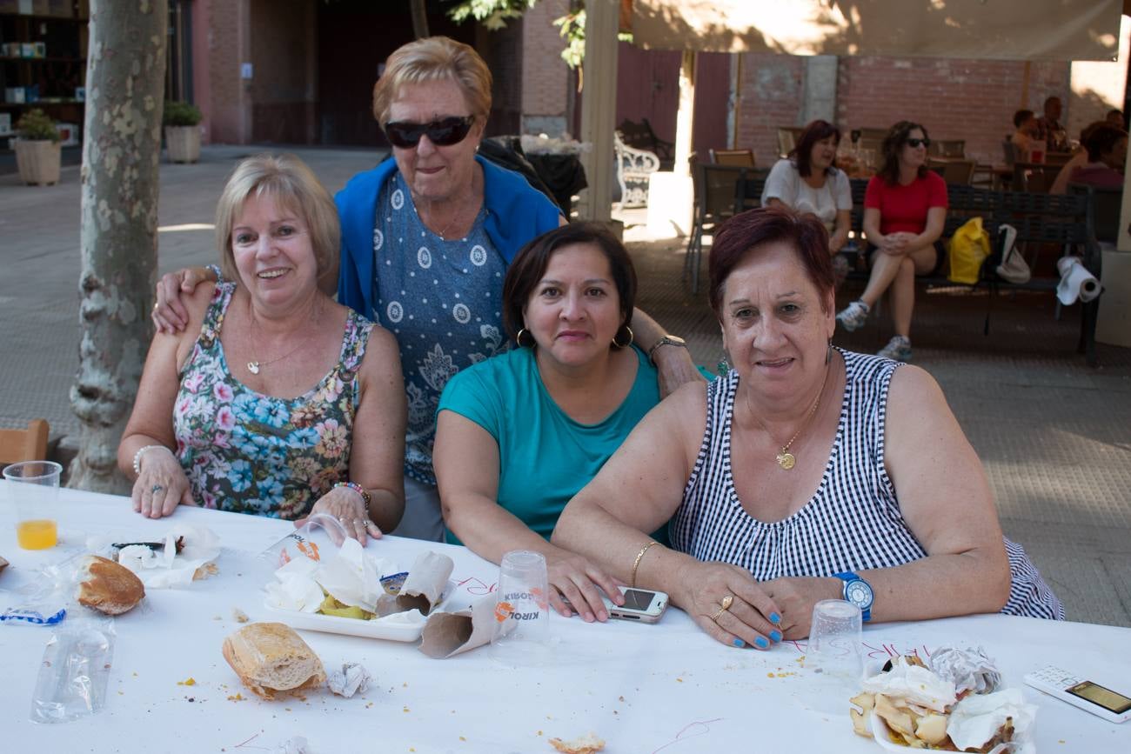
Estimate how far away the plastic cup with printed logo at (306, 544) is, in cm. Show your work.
Opposite edges: (276, 568), (340, 521)
Real span ≈ 18.2 cm
Span in pixels = √((340 - 276)² + (568 - 521)²) = 79 px
Focal length ≈ 1140 px
Distance = focal length × real span / span in pixels = 1140 × 18.2 / 79 = 262.6 cm
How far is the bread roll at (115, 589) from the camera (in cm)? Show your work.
Opposite edges: (83, 573), (143, 598)
Real span ≈ 12.7 cm
Span in pixels = √((143 - 83)² + (598 - 573)²) = 65 px
Distance = focal length × real span / span in pixels = 1140 × 12.7 / 65 = 222.7 cm
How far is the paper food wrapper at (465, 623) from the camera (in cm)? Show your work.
Opposite edges: (419, 646), (503, 616)
Real span ≈ 16.4 cm
Span in pixels = √((503 - 419)² + (646 - 616)²) = 89 px
Distance = focal length × real span / span in pixels = 1140 × 16.4 / 89 = 210.1 cm
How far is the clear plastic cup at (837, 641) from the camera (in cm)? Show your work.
Opposite edges: (837, 599), (837, 680)
Real span ≈ 14.5 cm
Span in pixels = 680 - 599 = 81 px
Distance = focal length × real span / span in pixels = 1140 × 14.5 / 81 = 204.1 cm
